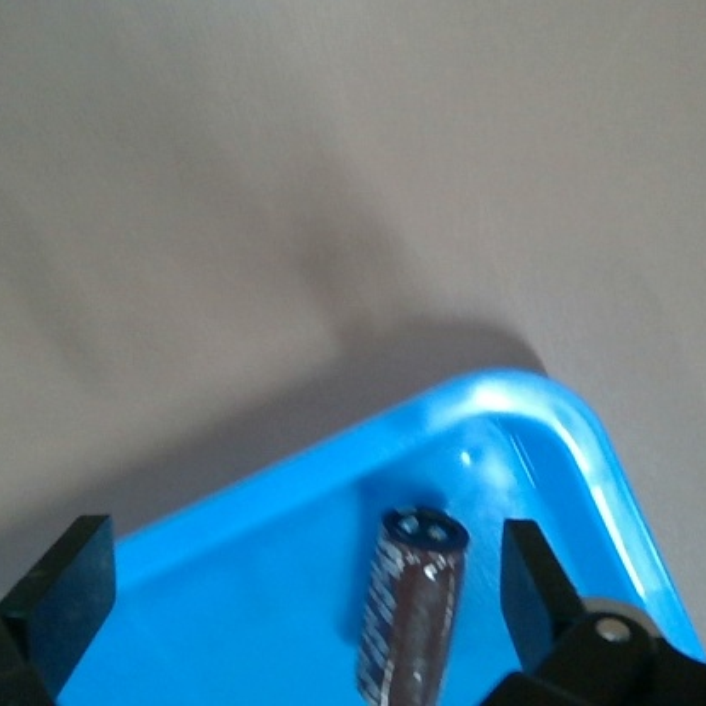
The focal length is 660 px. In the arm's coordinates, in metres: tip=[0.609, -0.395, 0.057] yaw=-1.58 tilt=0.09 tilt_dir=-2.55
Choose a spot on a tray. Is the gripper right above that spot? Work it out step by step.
Tray: pixel (242, 606)
Going straight down, the gripper lands at: (309, 500)
Offset right in the picture ≈ -0.027 m
Offset up in the picture ≈ -0.054 m
Picture right, in the arm's axes = (cos(yaw), sin(yaw)) = (cos(-1.58), sin(-1.58)) = (-0.009, -1.000)
Picture up, in the arm's axes = (-sin(yaw), cos(yaw)) = (1.000, -0.009)
Move = offset right × picture right + offset up × picture up = -0.027 × (-0.009, -1.000) + (-0.054) × (1.000, -0.009) = (-0.054, 0.027) m
Goal = tip + move = (0.609, -0.395) + (-0.054, 0.027) = (0.555, -0.368) m
Distance to move = √((-0.054)² + 0.027²) = 0.060 m
Lined up (within 0.02 m)? 0.060 ≥ 0.02, so no
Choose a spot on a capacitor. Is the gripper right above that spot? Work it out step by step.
Capacitor: pixel (410, 606)
Going straight down, the gripper lands at: (309, 500)
Offset right in the picture ≈ 0.030 m
Offset up in the picture ≈ -0.039 m
Picture right, in the arm's axes = (cos(yaw), sin(yaw)) = (cos(-1.58), sin(-1.58)) = (-0.009, -1.000)
Picture up, in the arm's axes = (-sin(yaw), cos(yaw)) = (1.000, -0.009)
Move = offset right × picture right + offset up × picture up = 0.030 × (-0.009, -1.000) + (-0.039) × (1.000, -0.009) = (-0.039, -0.030) m
Goal = tip + move = (0.609, -0.395) + (-0.039, -0.030) = (0.570, -0.425) m
Distance to move = √((-0.039)² + (-0.030)²) = 0.049 m
Lined up (within 0.02 m)? 0.049 ≥ 0.02, so no
